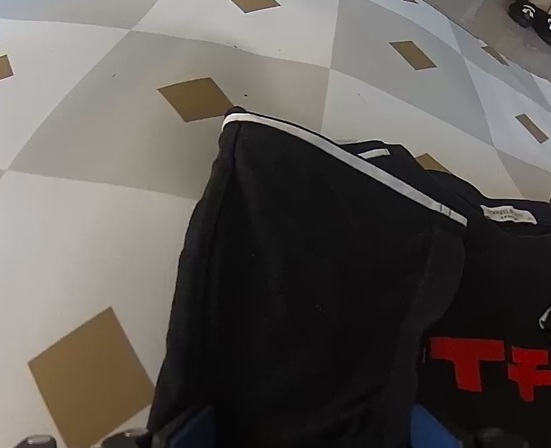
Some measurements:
What's the camera depth reading for the surface at <274, 250> in cm?
It's 19.2 cm away.

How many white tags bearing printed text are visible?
One white tag bearing printed text is visible.

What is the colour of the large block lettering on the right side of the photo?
The large block lettering is red.

How far off is the tablecloth located at <5, 207> from whoever took this picture in cm?
It's roughly 19.3 cm from the lens.

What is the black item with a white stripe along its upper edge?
It is a black fabric garment.

